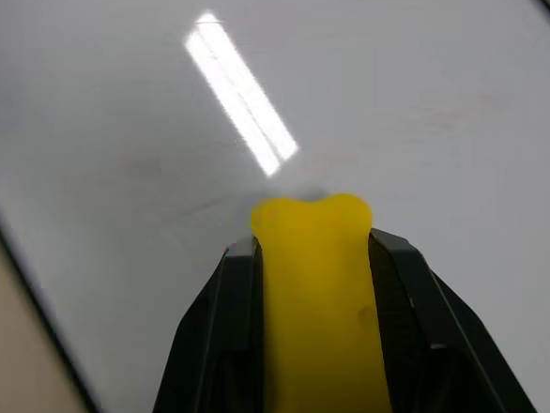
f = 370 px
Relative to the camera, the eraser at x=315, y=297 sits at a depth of 9 centimetres.
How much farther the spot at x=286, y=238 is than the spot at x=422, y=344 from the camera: 3 centimetres.
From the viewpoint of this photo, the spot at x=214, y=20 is 13 centimetres away.
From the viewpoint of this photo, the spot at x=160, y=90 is 12 centimetres away.
